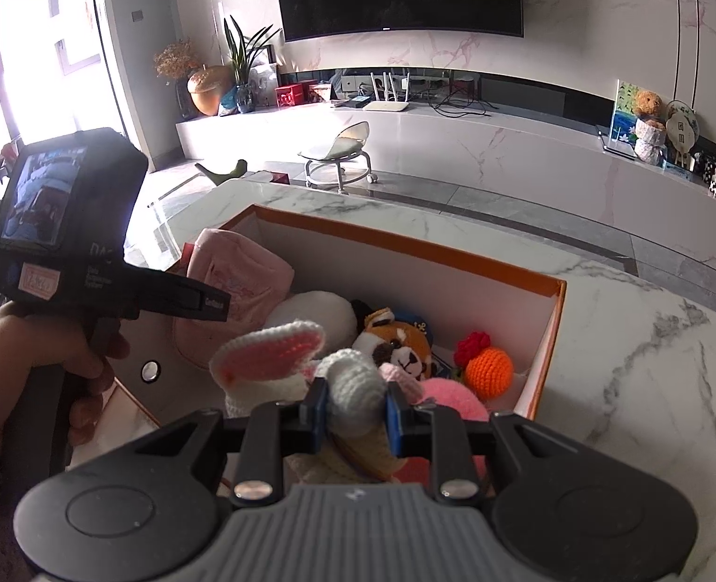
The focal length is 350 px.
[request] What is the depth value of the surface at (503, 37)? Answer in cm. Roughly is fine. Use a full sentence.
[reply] Along the camera's viewing axis, the surface at (503, 37) is 114 centimetres out.
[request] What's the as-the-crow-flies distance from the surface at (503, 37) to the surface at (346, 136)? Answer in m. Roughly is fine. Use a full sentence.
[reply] The straight-line distance between the surface at (503, 37) and the surface at (346, 136) is 0.85 metres.
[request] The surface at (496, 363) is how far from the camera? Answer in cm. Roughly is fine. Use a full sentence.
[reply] The surface at (496, 363) is at a depth of 25 centimetres.
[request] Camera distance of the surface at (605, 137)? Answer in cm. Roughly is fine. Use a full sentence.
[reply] In camera coordinates, the surface at (605, 137) has a depth of 113 centimetres.
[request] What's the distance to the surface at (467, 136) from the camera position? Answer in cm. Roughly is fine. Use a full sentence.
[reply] Looking through the camera, the surface at (467, 136) is about 131 centimetres away.
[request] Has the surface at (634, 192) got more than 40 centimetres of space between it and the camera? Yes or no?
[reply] yes
